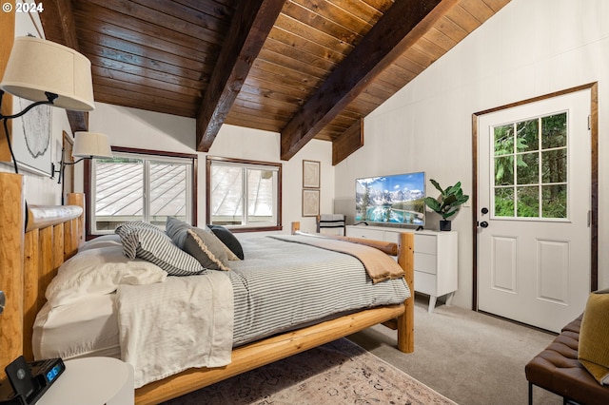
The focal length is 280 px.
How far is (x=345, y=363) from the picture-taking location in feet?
6.75

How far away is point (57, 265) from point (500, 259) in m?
3.67

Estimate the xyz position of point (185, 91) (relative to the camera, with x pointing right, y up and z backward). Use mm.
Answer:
(-1416, 1314, -3355)

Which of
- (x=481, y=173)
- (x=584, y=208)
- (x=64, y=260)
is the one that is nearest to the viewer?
(x=64, y=260)

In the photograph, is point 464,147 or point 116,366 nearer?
point 116,366

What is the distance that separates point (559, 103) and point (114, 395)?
366 cm

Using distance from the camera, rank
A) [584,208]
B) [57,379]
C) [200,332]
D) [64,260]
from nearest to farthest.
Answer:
[57,379], [200,332], [64,260], [584,208]

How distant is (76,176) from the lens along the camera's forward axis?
3186mm

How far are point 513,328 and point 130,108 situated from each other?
4765 mm

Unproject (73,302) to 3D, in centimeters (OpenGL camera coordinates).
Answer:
(-95, -41, -116)

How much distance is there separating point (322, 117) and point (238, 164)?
4.75 feet

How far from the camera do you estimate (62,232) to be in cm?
164

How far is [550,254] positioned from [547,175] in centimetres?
73

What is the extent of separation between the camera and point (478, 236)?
10.3ft

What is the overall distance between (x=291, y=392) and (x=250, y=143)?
11.0ft

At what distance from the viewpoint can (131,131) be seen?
3.44m

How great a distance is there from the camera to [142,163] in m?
3.59

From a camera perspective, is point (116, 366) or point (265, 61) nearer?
point (116, 366)

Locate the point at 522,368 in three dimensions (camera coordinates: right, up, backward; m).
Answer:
(1.54, -1.17, -2.00)

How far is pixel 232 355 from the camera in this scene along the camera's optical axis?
1.43m

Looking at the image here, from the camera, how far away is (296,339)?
5.42 ft

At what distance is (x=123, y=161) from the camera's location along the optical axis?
3.49 m

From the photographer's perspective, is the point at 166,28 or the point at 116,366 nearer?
the point at 116,366
